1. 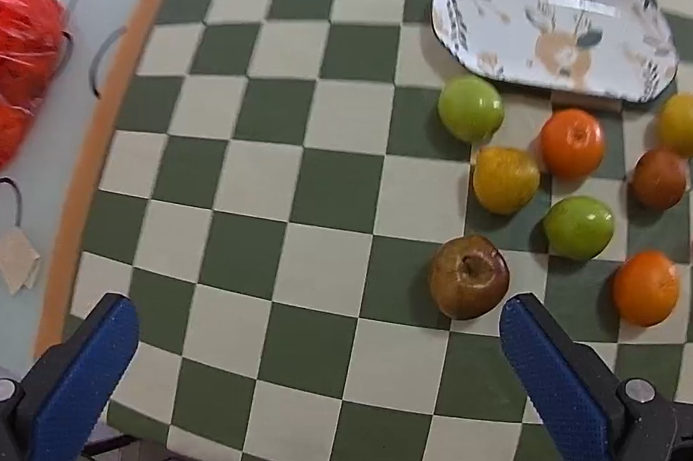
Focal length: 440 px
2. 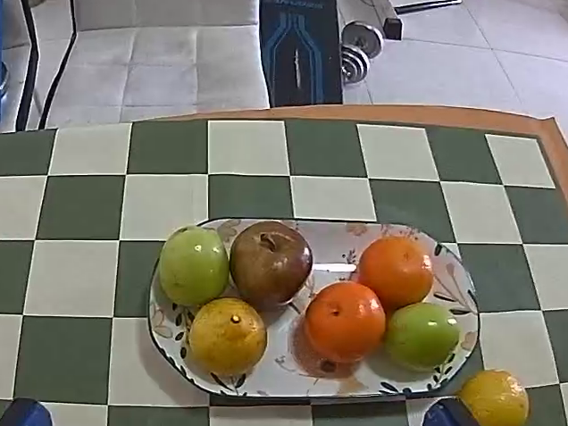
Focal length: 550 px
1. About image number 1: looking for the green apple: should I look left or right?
right
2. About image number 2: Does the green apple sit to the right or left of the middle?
left
